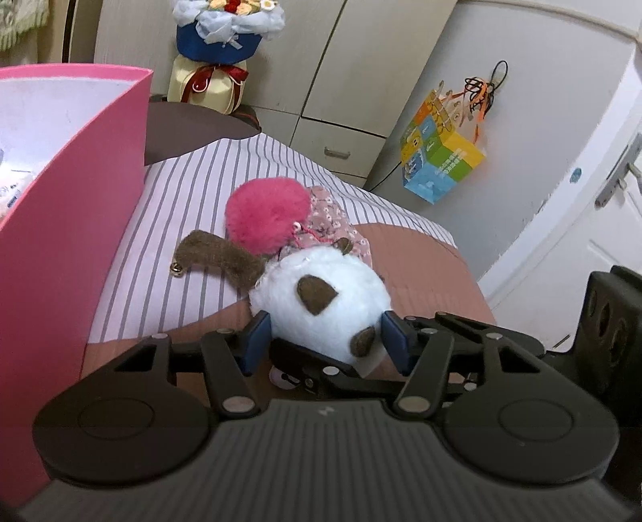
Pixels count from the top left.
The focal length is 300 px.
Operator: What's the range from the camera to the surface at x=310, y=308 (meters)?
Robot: 0.142m
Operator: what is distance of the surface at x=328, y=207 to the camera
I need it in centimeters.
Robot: 24.1cm
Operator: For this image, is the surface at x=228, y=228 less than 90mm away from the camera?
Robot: no
